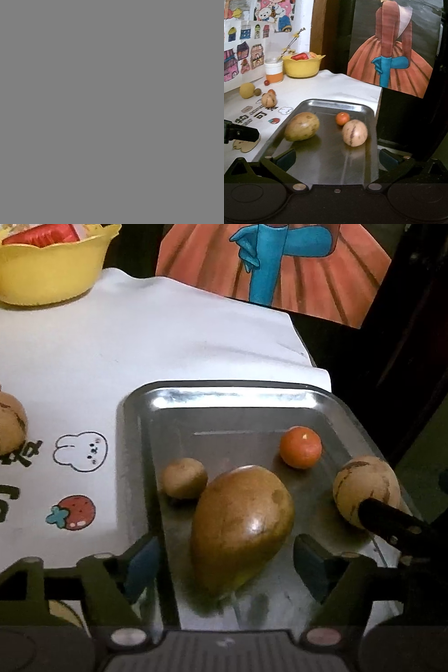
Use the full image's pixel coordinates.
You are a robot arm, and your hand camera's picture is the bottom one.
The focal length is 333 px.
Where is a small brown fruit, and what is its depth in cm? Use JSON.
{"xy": [185, 478], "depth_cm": 20.3}
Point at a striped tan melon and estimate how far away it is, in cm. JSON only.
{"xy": [365, 488], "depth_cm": 20.4}
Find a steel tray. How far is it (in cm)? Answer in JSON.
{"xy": [134, 435], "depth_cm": 23.6}
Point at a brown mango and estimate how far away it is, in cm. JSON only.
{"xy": [241, 526], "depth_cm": 15.2}
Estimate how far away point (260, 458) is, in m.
0.257
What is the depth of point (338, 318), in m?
0.854
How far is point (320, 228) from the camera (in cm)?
65.1
